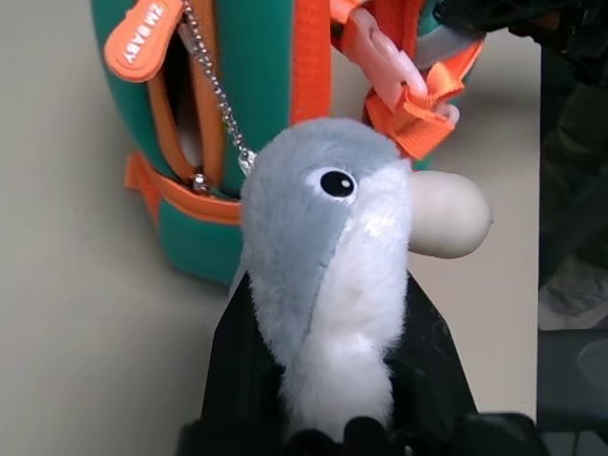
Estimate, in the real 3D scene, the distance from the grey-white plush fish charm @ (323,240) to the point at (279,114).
9.0 centimetres
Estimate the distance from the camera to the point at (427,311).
8.8 centimetres
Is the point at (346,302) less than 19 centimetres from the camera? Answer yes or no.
yes
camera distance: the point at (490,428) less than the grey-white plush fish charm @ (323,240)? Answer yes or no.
yes
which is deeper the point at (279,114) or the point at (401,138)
the point at (401,138)
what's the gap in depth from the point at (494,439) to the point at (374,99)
15.2 centimetres
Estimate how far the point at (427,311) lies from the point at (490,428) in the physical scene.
2.8 centimetres
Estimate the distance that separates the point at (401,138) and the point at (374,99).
2.2 centimetres
